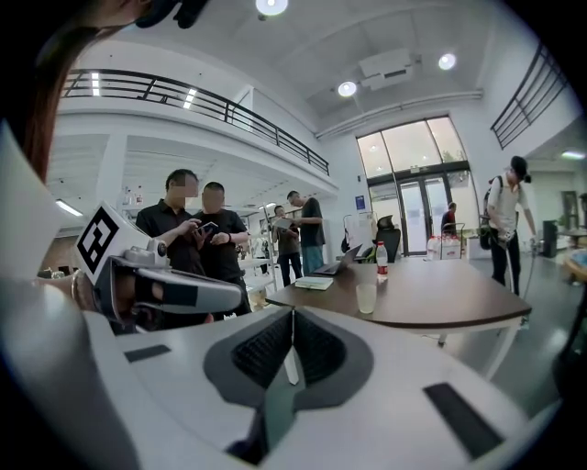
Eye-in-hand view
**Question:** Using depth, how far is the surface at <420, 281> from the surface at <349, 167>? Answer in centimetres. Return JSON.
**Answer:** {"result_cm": 460.6}

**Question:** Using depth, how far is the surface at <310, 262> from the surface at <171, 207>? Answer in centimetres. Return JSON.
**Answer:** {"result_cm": 161.7}

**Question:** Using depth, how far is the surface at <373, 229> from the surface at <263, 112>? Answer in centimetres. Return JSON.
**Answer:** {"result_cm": 424.4}

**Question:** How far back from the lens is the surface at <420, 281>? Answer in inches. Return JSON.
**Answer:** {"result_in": 23.0}

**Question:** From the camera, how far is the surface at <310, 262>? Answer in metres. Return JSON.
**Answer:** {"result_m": 1.857}

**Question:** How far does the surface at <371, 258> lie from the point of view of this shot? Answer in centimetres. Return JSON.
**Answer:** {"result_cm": 362.2}

